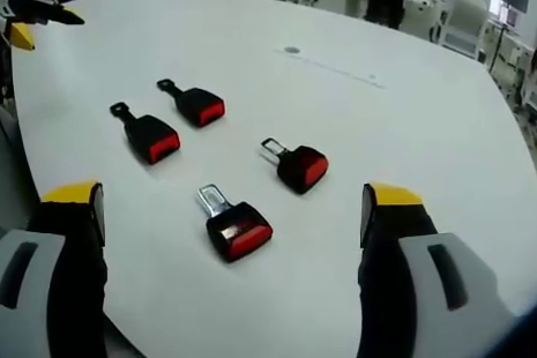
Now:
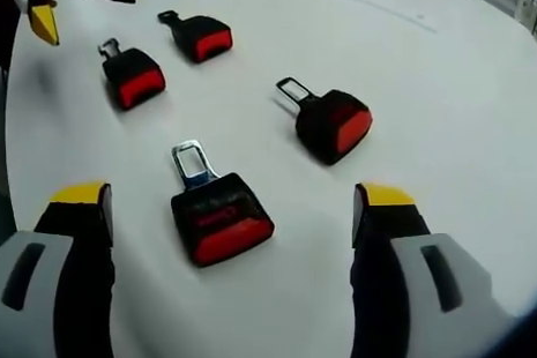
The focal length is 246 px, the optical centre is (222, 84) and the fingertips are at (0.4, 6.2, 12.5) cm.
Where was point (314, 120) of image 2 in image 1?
[289, 166]
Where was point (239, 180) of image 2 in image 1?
[248, 205]
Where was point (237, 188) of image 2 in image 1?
[247, 209]
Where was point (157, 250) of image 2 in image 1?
[197, 255]
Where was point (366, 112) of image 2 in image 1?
[324, 159]
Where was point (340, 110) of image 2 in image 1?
[306, 158]
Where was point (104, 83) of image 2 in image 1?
[128, 142]
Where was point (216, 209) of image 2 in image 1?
[236, 223]
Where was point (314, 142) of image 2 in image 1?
[290, 180]
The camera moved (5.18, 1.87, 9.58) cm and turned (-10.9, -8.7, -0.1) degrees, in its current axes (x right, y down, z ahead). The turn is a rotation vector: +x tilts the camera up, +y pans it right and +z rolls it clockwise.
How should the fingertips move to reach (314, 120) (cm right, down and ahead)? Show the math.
In image 1: (289, 166)
Lens distortion: too large to triangulate
Depth by eye ≈ 18.2 cm
Right of the camera ≈ 7.2 cm
Down from the camera ≈ 2.8 cm
Offset = (right, down, depth) - fingertips = (7.2, 2.8, 18.2) - (0.4, 6.2, 12.5) = (6.8, -3.4, 5.7) cm
Between the fingers? no
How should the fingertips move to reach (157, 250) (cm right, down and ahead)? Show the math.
In image 1: (197, 255)
Lens distortion: too large to triangulate
Depth by eye ≈ 13.3 cm
Right of the camera ≈ -4.4 cm
Down from the camera ≈ 11.1 cm
Offset = (right, down, depth) - fingertips = (-4.4, 11.1, 13.3) - (0.4, 6.2, 12.5) = (-4.8, 4.9, 0.8) cm
Between the fingers? no
